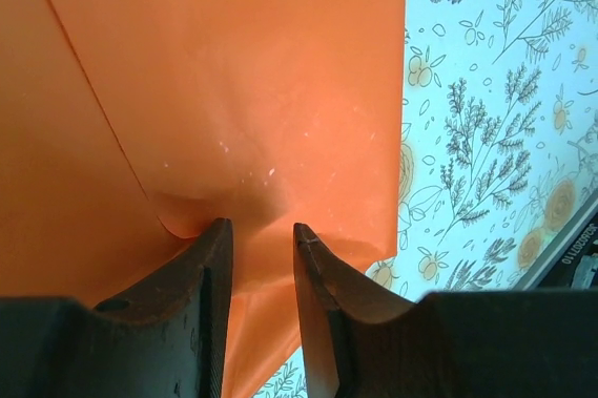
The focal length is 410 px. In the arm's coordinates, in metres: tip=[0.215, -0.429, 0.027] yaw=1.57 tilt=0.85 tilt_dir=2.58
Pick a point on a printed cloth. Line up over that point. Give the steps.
Printed cloth: at (494, 133)
Where the gripper would land: (247, 221)
Error right in the picture ≈ 0.160 m
Error up in the picture ≈ 0.027 m
Picture right, in the arm's axes = (cos(yaw), sin(yaw)) = (cos(1.57), sin(1.57)) = (0.001, 1.000)
Picture up, in the arm's axes = (-sin(yaw), cos(yaw)) = (-1.000, 0.001)
Move = error right × picture right + error up × picture up = 0.160 × (0.001, 1.000) + 0.027 × (-1.000, 0.001) = (-0.027, 0.160) m
Goal = tip + move = (0.215, -0.429) + (-0.027, 0.160) = (0.188, -0.269) m
Length of the move = √((-0.027)² + 0.160²) = 0.162 m
Lined up to begin with (within 0.02 m)? 0.162 ≥ 0.02, so no
